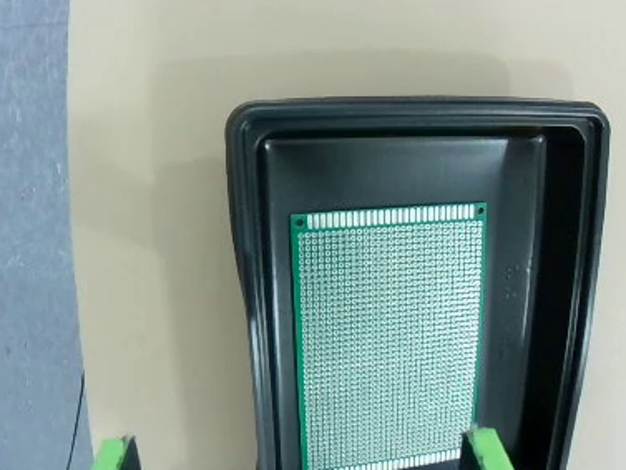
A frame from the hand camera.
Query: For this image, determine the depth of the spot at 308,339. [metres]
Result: 0.233 m
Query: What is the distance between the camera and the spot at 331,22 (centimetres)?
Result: 21.1 cm
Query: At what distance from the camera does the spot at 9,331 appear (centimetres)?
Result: 107.9 cm
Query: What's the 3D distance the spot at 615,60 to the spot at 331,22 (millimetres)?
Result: 129 mm
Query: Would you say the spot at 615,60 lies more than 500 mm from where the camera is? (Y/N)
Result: N
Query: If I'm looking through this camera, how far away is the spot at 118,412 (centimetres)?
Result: 22.7 cm
